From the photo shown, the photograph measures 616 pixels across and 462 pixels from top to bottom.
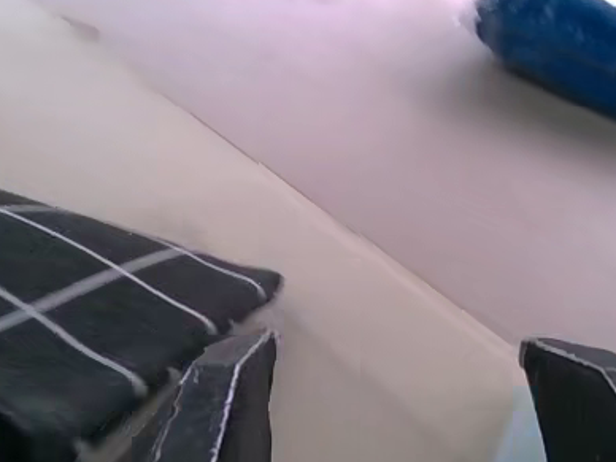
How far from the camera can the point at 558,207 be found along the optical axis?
27.7cm

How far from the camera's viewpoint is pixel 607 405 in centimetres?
7.2

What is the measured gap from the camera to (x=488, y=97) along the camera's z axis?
35.6 cm

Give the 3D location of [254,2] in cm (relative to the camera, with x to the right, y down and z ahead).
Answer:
(-3.2, -14.0, 40.2)

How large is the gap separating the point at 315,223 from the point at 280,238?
1.8 centimetres

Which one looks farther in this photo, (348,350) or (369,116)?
(369,116)

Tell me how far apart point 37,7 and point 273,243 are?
21.3cm

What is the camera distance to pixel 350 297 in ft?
0.686

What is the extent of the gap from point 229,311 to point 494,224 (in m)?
0.134

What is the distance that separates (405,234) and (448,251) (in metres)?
0.018

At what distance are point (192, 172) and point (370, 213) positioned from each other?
0.235ft

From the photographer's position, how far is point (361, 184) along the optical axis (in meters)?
0.264

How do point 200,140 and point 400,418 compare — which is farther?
point 200,140

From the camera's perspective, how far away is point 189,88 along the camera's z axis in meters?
0.305

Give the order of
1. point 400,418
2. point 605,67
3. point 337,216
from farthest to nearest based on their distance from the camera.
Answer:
point 605,67 > point 337,216 > point 400,418

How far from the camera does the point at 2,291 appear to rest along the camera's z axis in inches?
5.32

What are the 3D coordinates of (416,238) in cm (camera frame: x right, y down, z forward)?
(4.2, 0.3, 24.1)

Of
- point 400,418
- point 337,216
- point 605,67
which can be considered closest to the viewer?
point 400,418

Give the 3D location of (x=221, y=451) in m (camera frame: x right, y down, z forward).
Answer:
(-0.009, 0.023, 0.065)

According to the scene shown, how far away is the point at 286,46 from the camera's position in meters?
0.359

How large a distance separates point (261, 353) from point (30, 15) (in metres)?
0.305

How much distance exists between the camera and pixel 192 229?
0.224m

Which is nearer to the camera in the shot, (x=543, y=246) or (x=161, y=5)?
(x=543, y=246)
